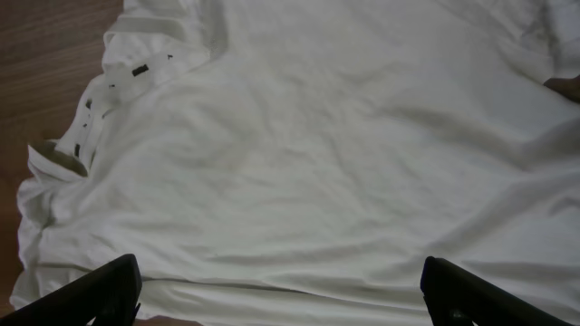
### Teleop check — nudging the hand 6 cm forward, would it still be short of the white cloth at pixel x=335, y=140?
Yes

### Operator check: the white cloth at pixel x=335, y=140 left or right of TCP?
right

